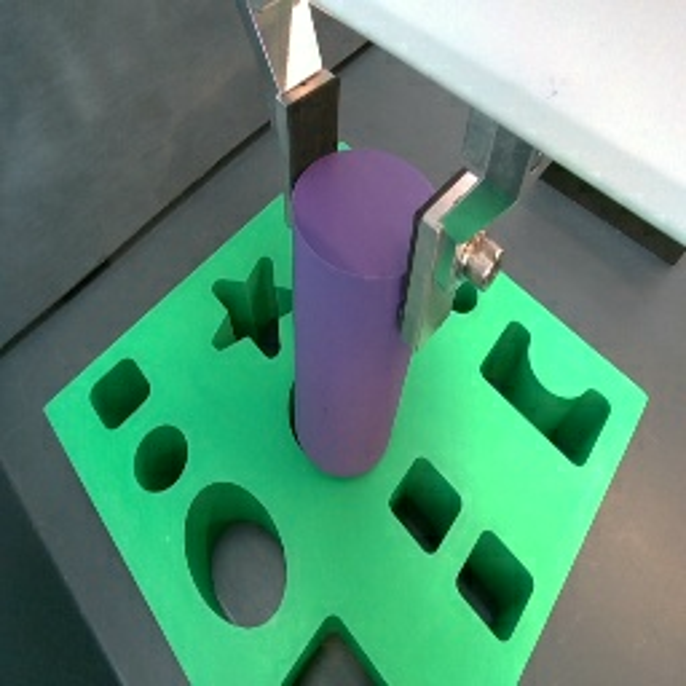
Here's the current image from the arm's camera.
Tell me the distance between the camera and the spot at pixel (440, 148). 38.2 cm
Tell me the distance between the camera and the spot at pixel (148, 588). 18.3 cm
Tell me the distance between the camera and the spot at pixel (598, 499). 20.0 cm
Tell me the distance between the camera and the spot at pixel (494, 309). 24.5 cm
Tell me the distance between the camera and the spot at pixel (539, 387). 22.7 cm
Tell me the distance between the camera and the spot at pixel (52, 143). 29.6 cm
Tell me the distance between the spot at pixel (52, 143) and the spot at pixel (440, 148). 31.1 cm
